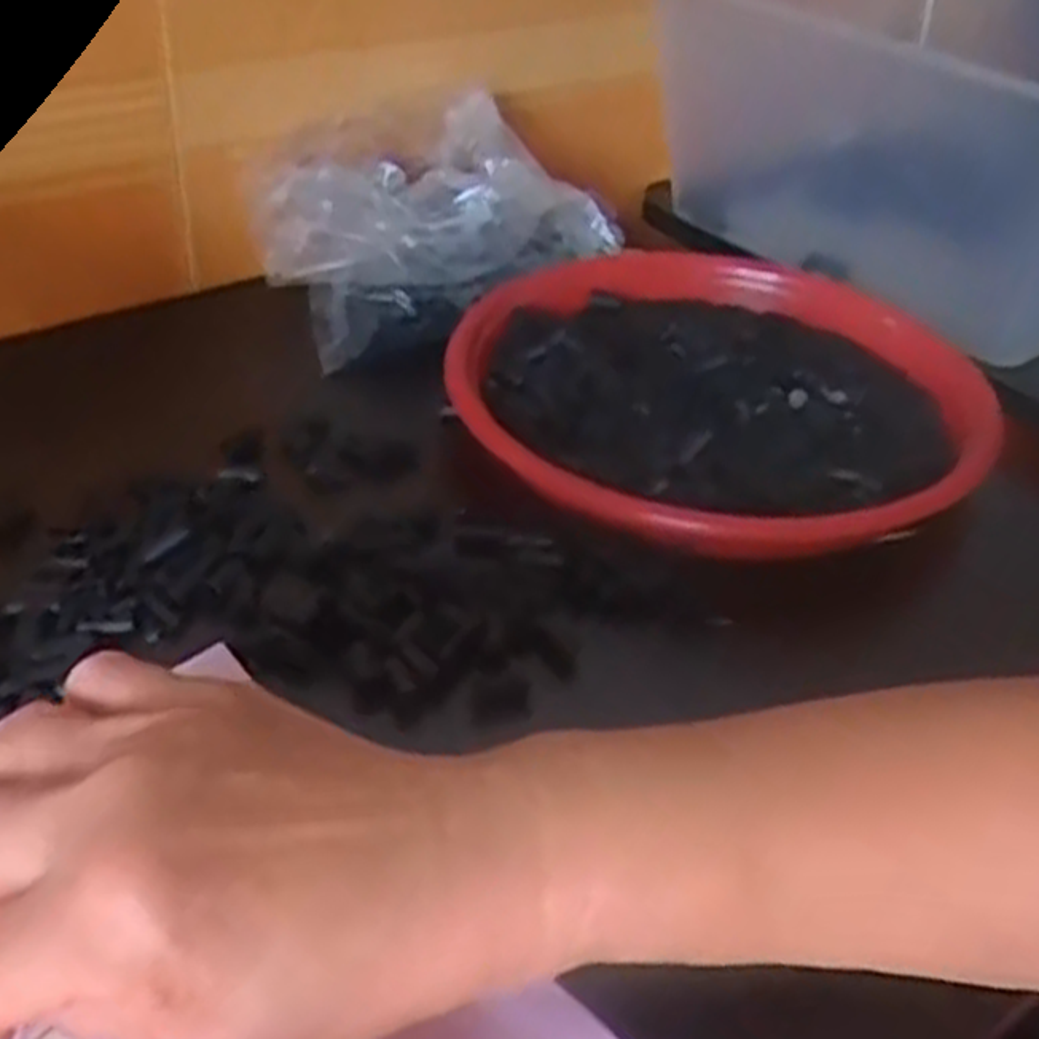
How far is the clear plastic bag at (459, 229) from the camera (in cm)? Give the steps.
Endpoints: (320, 366), (615, 219)
Real size: about 16.6 cm
Size in the image = sqrt((615 - 320)^2 + (366 - 219)^2) = 330 px
Focal length: about 1280 px
Distance from the camera = focal length * real size / size in the image = 1280 * 16.6 / 330 = 64.4 cm
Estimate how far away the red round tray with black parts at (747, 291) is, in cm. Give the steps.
Endpoints: (450, 336), (988, 471)
Real size: about 25.1 cm
Size in the image = sqrt((988 - 450)^2 + (471 - 336)^2) = 555 px
Distance from the camera = focal length * real size / size in the image = 1280 * 25.1 / 555 = 57.9 cm
